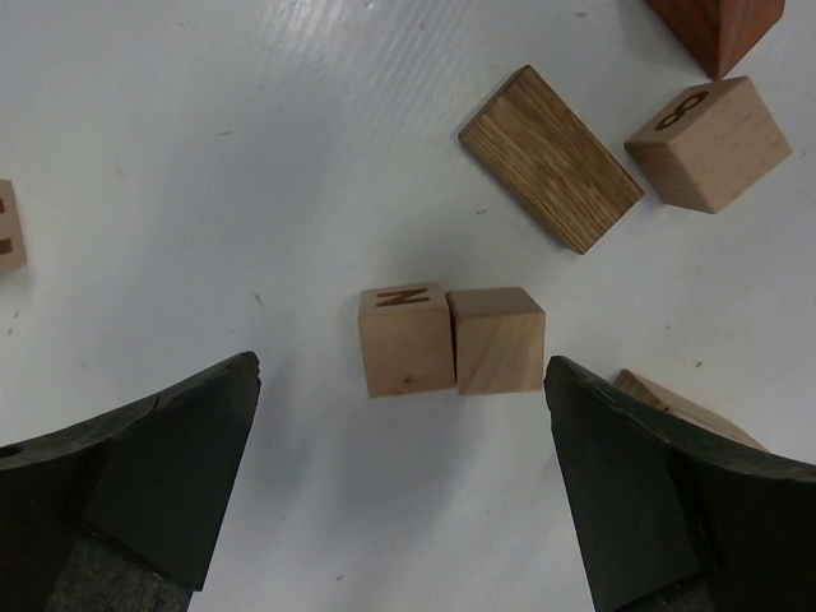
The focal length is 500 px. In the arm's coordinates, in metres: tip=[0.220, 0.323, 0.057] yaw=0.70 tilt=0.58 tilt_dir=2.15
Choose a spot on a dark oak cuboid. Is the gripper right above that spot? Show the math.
Dark oak cuboid: pixel (551, 158)
Going straight down, the gripper lands at: (398, 346)
Offset right in the picture ≈ 0.051 m
Offset up in the picture ≈ 0.059 m
Picture right, in the arm's axes = (cos(yaw), sin(yaw)) = (cos(0.70), sin(0.70)) = (0.765, 0.644)
Picture up, in the arm's axes = (-sin(yaw), cos(yaw)) = (-0.644, 0.765)
Move = offset right × picture right + offset up × picture up = 0.051 × (0.765, 0.644) + 0.059 × (-0.644, 0.765) = (0.001, 0.078) m
New position = tip + move = (0.220, 0.323) + (0.001, 0.078) = (0.221, 0.401) m
Distance to move = √(0.001² + 0.078²) = 0.078 m
Lined up (within 0.02 m)? 0.078 ≥ 0.02, so no
